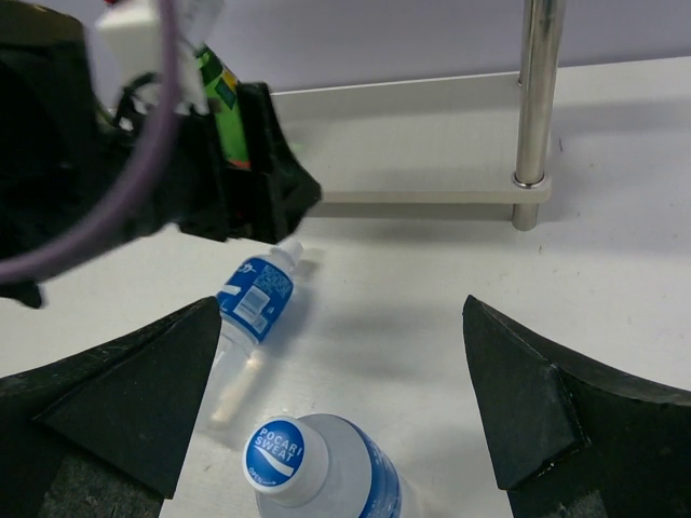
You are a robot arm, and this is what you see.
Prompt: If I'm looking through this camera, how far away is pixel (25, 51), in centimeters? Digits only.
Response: 14.8

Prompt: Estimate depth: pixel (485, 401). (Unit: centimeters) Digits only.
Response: 12.2

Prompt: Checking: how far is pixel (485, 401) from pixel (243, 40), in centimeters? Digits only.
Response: 72.1

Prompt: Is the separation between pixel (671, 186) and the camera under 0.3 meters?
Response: No

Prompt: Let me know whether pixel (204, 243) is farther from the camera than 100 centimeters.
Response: No

